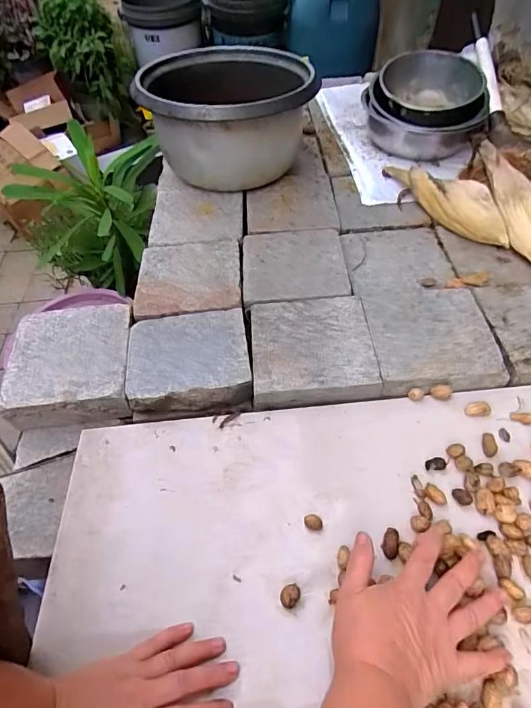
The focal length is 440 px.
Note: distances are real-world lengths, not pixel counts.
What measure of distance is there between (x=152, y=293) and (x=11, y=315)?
3.506ft

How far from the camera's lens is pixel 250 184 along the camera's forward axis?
727mm

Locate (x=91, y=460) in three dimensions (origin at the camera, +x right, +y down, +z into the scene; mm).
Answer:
(-193, 118, 489)

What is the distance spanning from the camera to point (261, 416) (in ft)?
1.675

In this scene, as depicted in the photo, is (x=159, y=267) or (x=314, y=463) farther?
(x=159, y=267)

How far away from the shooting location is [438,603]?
34.3 centimetres

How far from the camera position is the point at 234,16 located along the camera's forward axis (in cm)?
170.6

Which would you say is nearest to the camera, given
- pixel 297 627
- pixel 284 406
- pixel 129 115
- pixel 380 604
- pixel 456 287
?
pixel 380 604

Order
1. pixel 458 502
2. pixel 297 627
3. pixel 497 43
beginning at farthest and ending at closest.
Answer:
pixel 497 43 → pixel 458 502 → pixel 297 627

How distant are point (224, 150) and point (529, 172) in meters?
0.467

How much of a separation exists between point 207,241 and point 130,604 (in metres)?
0.484

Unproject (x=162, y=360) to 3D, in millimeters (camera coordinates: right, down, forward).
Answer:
(-124, 8, 532)

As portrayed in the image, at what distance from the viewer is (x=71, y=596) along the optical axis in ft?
1.327

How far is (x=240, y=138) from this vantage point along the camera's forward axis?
0.643 meters

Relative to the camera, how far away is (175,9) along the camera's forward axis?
1620 mm

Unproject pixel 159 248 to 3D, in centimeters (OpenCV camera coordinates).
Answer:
(-15.9, -15.9, 66.3)

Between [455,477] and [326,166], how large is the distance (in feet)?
1.939

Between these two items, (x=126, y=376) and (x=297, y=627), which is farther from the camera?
(x=126, y=376)

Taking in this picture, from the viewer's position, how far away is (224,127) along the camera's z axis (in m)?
0.626

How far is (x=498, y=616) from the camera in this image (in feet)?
1.163

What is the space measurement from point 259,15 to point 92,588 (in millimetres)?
1958

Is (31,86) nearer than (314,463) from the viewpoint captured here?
No

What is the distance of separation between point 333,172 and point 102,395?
1.814 ft
